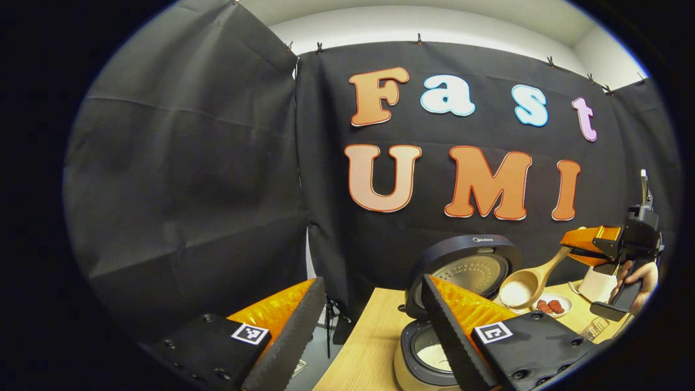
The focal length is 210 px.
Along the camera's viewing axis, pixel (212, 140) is 20.9 in out.
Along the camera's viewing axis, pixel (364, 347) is 18.1 in out.
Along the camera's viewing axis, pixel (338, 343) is 42.3 in out.
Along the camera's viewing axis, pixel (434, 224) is 31.1 in out.
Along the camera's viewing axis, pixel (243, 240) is 24.8 in out.
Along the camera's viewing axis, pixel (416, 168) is 31.3 in out.
